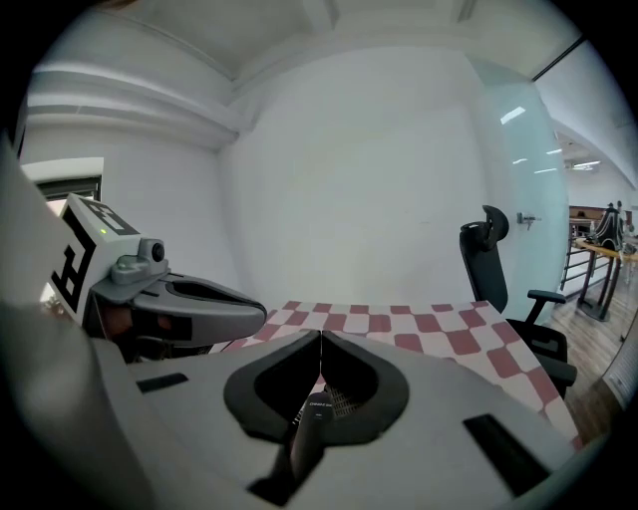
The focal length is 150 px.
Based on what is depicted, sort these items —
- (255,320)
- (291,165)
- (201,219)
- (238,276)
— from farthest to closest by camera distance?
(238,276)
(201,219)
(291,165)
(255,320)

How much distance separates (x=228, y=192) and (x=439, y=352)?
5.638 feet

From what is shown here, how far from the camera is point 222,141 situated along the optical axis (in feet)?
3.490

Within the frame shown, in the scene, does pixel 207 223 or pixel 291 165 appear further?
pixel 207 223

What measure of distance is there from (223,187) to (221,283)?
3.039 feet

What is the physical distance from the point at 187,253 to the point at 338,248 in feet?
3.872

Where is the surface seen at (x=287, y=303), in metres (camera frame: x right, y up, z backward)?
(-0.142, -0.207, -0.624)

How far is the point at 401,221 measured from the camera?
888mm

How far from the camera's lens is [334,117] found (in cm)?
82.6

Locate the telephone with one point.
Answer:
[314,410]

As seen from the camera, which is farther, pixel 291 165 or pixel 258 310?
pixel 291 165

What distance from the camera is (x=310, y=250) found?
1127mm

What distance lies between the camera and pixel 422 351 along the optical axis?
273mm

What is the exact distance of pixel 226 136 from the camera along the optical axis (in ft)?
3.313

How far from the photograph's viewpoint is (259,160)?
107.1 centimetres

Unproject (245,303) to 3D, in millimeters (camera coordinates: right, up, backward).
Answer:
(-68, -43, -125)

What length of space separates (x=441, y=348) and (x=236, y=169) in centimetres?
169.8

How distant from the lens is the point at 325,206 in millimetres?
1012
